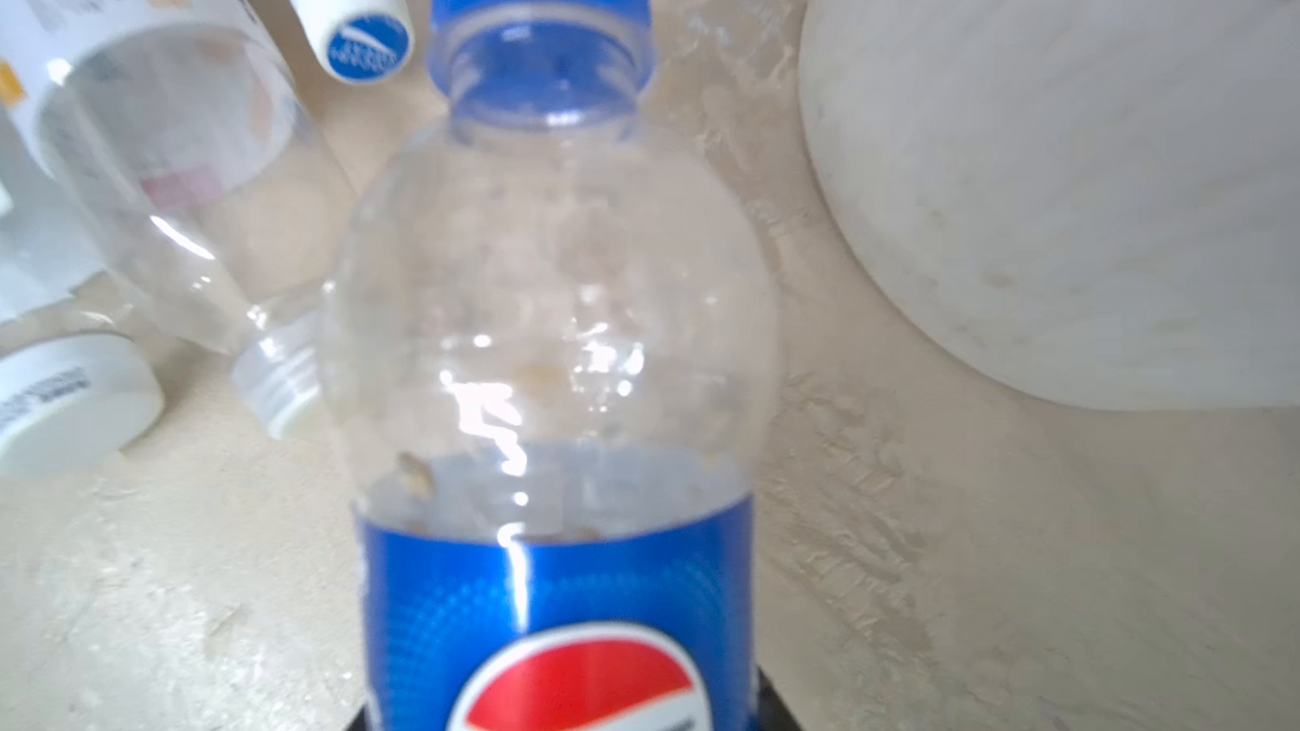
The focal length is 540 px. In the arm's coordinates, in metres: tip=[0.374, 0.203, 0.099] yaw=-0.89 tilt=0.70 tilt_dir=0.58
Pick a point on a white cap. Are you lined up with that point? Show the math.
White cap: at (63, 402)
Where the gripper would land if lowered vertically: (575, 684)
Gap right in the picture ≈ -0.126 m
Gap up in the picture ≈ 0.052 m
Picture right, in the arm's axes = (cos(yaw), sin(yaw)) = (cos(-0.89), sin(-0.89)) = (0.629, -0.777)
Picture up, in the arm's axes = (-sin(yaw), cos(yaw)) = (0.777, 0.629)
Move = gap right · picture right + gap up · picture up = -0.126 · (0.629, -0.777) + 0.052 · (0.777, 0.629) = (-0.039, 0.131) m
Goal = tip + move = (0.374, 0.203) + (-0.039, 0.131) = (0.335, 0.334) m
Length of the move = √((-0.039)² + 0.131²) = 0.137 m
Lined up (within 0.02 m)? 0.137 ≥ 0.02, so no
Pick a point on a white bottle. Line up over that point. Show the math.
White bottle: at (95, 0)
Where the gripper would land if lowered vertically: (575, 684)
Gap right in the picture ≈ -0.110 m
Gap up in the picture ≈ 0.133 m
Picture right, in the arm's axes = (cos(yaw), sin(yaw)) = (cos(-0.89), sin(-0.89)) = (0.629, -0.777)
Picture up, in the arm's axes = (-sin(yaw), cos(yaw)) = (0.777, 0.629)
Move = gap right · picture right + gap up · picture up = -0.110 · (0.629, -0.777) + 0.133 · (0.777, 0.629) = (0.034, 0.169) m
Goal = tip + move = (0.374, 0.203) + (0.034, 0.169) = (0.408, 0.372) m
Length of the move = √(0.034² + 0.169²) = 0.172 m
Lined up before moving (within 0.02 m)? 0.172 ≥ 0.02, so no
